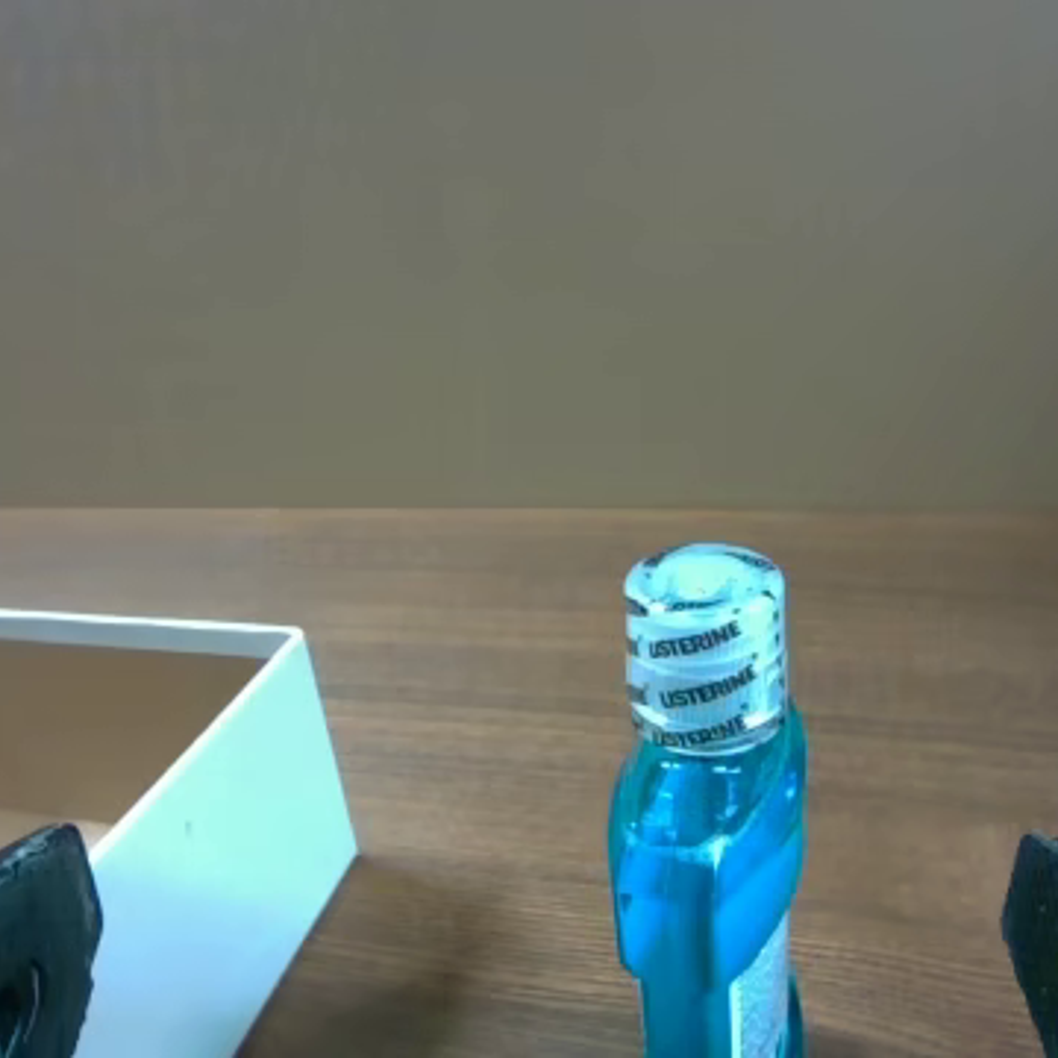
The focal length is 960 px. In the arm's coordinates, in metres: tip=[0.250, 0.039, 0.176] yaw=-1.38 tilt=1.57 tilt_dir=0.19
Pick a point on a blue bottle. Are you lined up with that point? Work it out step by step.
Blue bottle: pixel (712, 780)
Where the gripper would land if lowered vertically: below the image
Error right in the image ≈ 0.022 m
Error up in the image ≈ 0.070 m
Image right, in the arm's axes = (cos(yaw), sin(yaw)) = (cos(-1.38), sin(-1.38)) = (0.190, -0.982)
Image up, in the arm's axes = (-sin(yaw), cos(yaw)) = (0.982, 0.190)
Move = error right · image right + error up · image up = 0.022 · (0.190, -0.982) + 0.070 · (0.982, 0.190) = (0.073, -0.008) m
New position = tip + move = (0.250, 0.039) + (0.073, -0.008) = (0.323, 0.031) m
Distance to move = √(0.073² + (-0.008)²) = 0.073 m
Lined up (within 0.02 m)? 0.073 ≥ 0.02, so no
